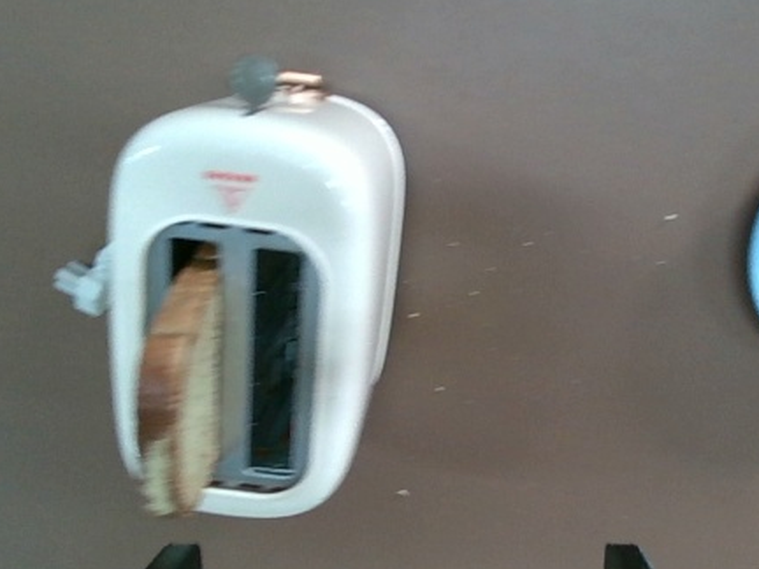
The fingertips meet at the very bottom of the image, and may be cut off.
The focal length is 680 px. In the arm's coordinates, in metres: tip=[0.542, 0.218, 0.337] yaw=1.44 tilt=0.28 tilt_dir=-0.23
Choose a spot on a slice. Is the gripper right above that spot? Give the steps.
Slice: pixel (180, 373)
Spot straight below the gripper: (445, 212)
Offset right in the picture ≈ -0.104 m
Offset up in the picture ≈ -0.011 m
Picture right, in the arm's axes = (cos(yaw), sin(yaw)) = (cos(1.44), sin(1.44)) = (0.130, 0.991)
Picture up, in the arm's axes = (-sin(yaw), cos(yaw)) = (-0.991, 0.130)
Move = offset right × picture right + offset up × picture up = -0.104 × (0.130, 0.991) + (-0.011) × (-0.991, 0.130) = (-0.003, -0.104) m
Goal = tip + move = (0.542, 0.218) + (-0.003, -0.104) = (0.539, 0.114) m
Length of the move = √((-0.003)² + (-0.104)²) = 0.104 m
Lined up (within 0.02 m)? 0.104 ≥ 0.02, so no
